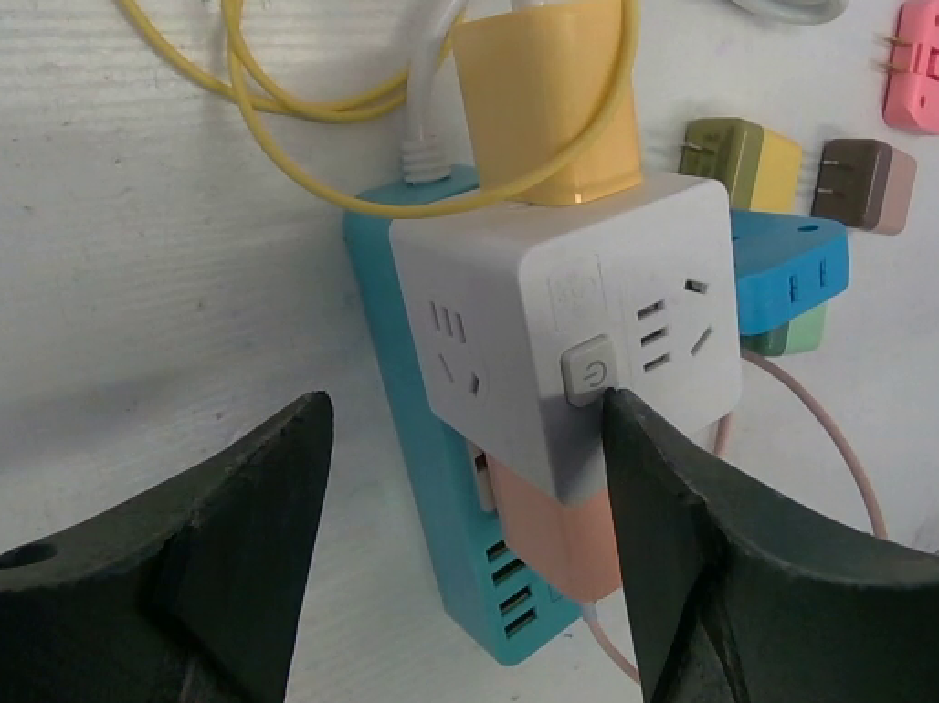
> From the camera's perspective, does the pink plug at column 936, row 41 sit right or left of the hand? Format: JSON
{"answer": "right"}
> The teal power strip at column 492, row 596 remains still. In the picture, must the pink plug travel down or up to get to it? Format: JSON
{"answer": "down"}
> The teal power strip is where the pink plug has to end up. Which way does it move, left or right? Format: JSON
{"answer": "left"}
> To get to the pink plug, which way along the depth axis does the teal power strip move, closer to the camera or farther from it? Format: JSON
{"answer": "farther"}
